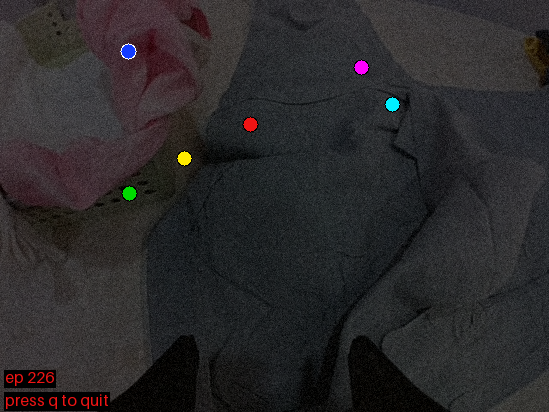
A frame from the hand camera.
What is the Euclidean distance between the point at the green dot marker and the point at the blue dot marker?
10.4cm

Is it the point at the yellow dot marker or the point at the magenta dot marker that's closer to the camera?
the point at the yellow dot marker

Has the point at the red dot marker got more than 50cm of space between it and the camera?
no

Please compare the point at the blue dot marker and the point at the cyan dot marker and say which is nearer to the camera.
the point at the blue dot marker

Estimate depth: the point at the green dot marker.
19.6cm

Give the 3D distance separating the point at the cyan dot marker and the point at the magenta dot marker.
6.2cm

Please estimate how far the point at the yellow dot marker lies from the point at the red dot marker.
6.4cm

